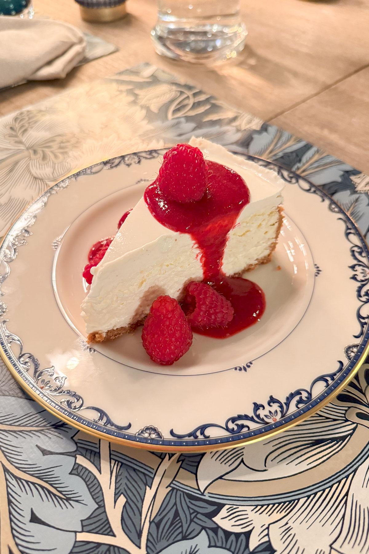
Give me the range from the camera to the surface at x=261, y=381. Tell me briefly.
9.9 inches from the camera.
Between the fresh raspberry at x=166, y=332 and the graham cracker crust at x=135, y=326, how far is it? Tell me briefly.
Best guess: 1.3 inches.
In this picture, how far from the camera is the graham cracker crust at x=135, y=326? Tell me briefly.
11.5 inches.
